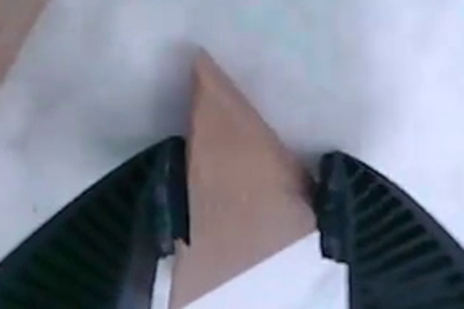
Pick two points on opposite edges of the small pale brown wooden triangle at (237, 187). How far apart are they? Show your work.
Real size ≈ 1.9 cm
Endpoints: (188, 182), (309, 195)
Size in pixels = √((309 − 188)² + (195 − 182)²) = 122 px
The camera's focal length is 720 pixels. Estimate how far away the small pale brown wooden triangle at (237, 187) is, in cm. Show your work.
Distance from the camera = focal length × real size / size in pixels = 720 × 1.9 / 122 = 11.2 cm
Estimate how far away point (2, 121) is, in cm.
11.7
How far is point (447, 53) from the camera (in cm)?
11.1
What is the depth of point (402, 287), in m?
0.09
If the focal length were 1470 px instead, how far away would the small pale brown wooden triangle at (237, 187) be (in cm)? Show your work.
Distance from the camera = focal length × real size / size in pixels = 1470 × 1.9 / 122 = 22.9 cm
